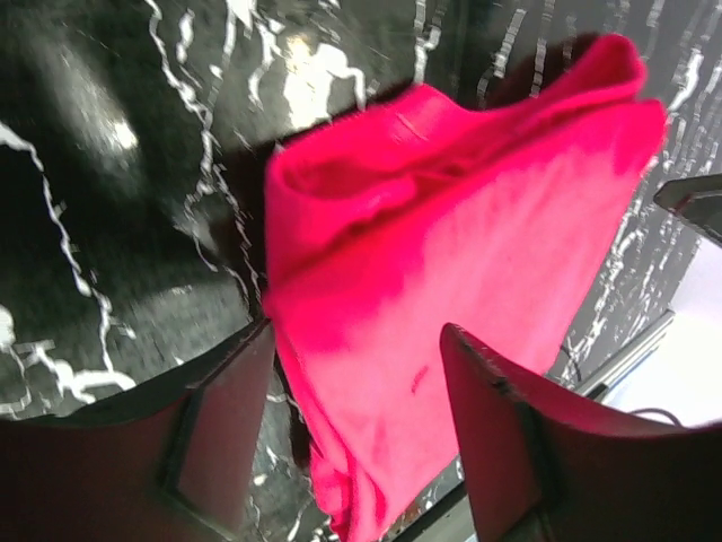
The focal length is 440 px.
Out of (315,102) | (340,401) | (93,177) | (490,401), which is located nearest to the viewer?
(490,401)

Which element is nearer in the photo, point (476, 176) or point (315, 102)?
point (315, 102)

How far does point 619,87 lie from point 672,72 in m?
0.134

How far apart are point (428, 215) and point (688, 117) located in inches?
12.74

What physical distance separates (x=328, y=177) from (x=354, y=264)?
0.105 feet

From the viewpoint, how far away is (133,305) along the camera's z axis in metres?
0.141

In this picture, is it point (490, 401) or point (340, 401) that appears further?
point (340, 401)

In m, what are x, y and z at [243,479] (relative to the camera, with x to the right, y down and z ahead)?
(-0.030, 0.051, 0.109)

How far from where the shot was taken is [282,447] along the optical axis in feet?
0.743

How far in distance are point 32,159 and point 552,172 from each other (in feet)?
0.620

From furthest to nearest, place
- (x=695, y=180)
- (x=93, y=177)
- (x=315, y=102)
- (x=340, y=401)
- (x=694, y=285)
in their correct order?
(x=694, y=285) > (x=695, y=180) > (x=340, y=401) > (x=315, y=102) > (x=93, y=177)

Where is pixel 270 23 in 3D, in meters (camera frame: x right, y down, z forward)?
(-0.027, -0.073, 0.126)

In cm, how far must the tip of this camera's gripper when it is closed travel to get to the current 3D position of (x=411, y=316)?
3.7

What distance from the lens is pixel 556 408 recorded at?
77 millimetres

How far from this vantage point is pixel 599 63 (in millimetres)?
223

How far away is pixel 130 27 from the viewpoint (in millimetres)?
107

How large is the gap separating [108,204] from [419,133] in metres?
0.110

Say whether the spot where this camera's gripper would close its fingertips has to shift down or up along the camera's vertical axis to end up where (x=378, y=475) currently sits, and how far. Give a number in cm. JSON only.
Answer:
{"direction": "down", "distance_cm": 8.3}

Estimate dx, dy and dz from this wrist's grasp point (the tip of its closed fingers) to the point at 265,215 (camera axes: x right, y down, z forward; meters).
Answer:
(-0.032, -0.040, 0.006)

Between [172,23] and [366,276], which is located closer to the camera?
[172,23]

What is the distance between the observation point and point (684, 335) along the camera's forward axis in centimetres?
70.9

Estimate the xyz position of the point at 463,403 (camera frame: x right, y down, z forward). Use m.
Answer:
(0.027, 0.035, 0.118)

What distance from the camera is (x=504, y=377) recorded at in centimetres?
9.5

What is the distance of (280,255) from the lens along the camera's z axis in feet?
0.483

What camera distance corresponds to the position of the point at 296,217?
0.455ft

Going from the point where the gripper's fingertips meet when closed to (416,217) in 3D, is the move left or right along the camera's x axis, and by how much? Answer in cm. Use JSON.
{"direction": "right", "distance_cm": 2.2}

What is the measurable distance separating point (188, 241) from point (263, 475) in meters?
0.144
